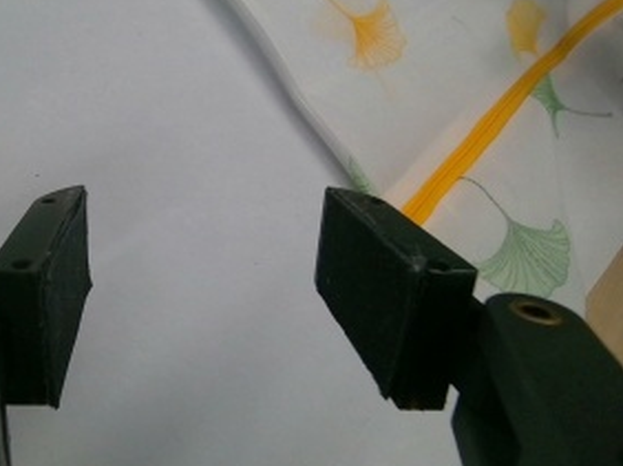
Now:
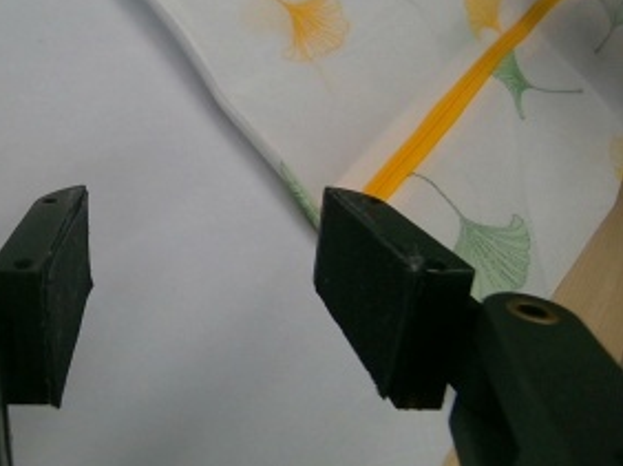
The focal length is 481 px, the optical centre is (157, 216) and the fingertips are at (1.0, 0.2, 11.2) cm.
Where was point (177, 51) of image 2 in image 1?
[258, 52]
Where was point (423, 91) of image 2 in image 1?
[470, 104]
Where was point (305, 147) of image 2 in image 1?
[371, 146]
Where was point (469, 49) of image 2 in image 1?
[510, 70]
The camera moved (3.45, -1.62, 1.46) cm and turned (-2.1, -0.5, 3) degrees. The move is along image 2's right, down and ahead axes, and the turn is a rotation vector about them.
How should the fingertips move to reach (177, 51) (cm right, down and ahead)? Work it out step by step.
Match in image 1: (258, 52)
Lens distortion: small
Without the rotation = (258, 52) rotated by (2.1, 0.5, -3) degrees = (254, 26)
Parallax in x = 254 − 177 = 77 px
Pixels from centre = 254 − 157 = 97 px
Depth = (focal length × move right − pixels from centre × move ahead) ÷ parallax = (481 × 3.45 − 97 × 1.46) ÷ 77 = (1659.45 − 141.62) ÷ 77 = 1517.83 ÷ 77 = 19.7 cm
Right of the camera = (x − centre x) × depth ÷ focal length = (177 − 157) × 19.7 ÷ 481 = 0.8 cm
Down from the camera = (y − centre y) × depth ÷ focal length = (51 − 216) × 19.7 ÷ 481 = -6.8 cm
From the fingertips = (right, down, depth) − fingertips = (0.8, -6.8, 19.7) − (1.0, 0.2, 11.2) = (-0.2, -7.0, 8.5) cm
Is that point where the fingertips would close? no
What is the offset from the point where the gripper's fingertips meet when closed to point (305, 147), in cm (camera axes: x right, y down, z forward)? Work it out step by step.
Match in image 1: (371, 146)
Lens distortion: small
Without the rotation = (371, 146) rotated by (2.1, 0.5, -3) degrees = (373, 116)
Parallax in x = 373 − 305 = 68 px
Pixels from centre = 373 − 157 = 216 px
Depth = (focal length × move right − pixels from centre × move ahead) ÷ parallax = (481 × 3.45 − 216 × 1.46) ÷ 68 = (1659.45 − 315.36) ÷ 68 = 1344.09 ÷ 68 = 19.8 cm
Right of the camera = (x − centre x) × depth ÷ focal length = (305 − 157) × 19.8 ÷ 481 = 6.1 cm
Down from the camera = (y − centre y) × depth ÷ focal length = (147 − 216) × 19.8 ÷ 481 = -2.8 cm
From the fingertips = (right, down, depth) − fingertips = (6.1, -2.8, 19.8) − (1.0, 0.2, 11.2) = (5.1, -3.0, 8.6) cm
Is that point where the fingertips would close? no
